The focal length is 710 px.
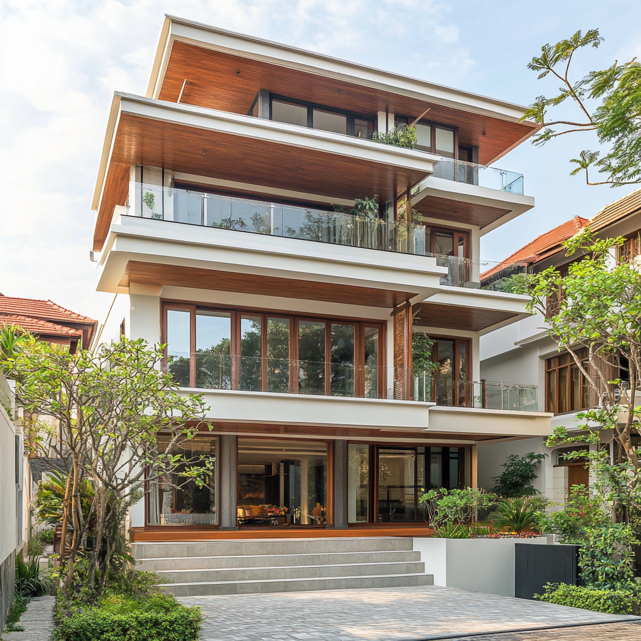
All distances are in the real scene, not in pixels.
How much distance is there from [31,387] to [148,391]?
155 cm

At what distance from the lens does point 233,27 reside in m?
17.8

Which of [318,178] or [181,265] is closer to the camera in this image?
[181,265]

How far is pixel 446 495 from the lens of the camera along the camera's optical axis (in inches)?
688

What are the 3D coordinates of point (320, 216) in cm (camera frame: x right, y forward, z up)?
(-1, 1798, 262)

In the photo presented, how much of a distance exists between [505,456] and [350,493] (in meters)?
7.92

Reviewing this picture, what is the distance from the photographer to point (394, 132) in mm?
20156

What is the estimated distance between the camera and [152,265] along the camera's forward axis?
16250 millimetres

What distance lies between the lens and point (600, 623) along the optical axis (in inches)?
430

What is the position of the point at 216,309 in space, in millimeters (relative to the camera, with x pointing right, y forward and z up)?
(-2660, 18234, 281)

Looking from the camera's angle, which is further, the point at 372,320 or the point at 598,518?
the point at 372,320

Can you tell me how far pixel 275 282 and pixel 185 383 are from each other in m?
3.38

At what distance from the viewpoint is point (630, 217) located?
20594 millimetres

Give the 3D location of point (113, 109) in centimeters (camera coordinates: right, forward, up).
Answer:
(-467, 1605, 476)

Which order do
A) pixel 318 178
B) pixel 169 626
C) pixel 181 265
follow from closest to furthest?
pixel 169 626 < pixel 181 265 < pixel 318 178

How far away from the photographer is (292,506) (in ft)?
62.8

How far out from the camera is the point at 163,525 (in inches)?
673

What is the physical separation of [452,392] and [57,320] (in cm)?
1180

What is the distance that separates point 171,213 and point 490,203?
9569 mm

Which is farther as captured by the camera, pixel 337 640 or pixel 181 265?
pixel 181 265

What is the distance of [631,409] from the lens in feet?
42.0

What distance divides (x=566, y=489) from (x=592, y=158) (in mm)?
16069

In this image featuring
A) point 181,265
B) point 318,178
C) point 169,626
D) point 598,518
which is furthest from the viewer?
point 318,178
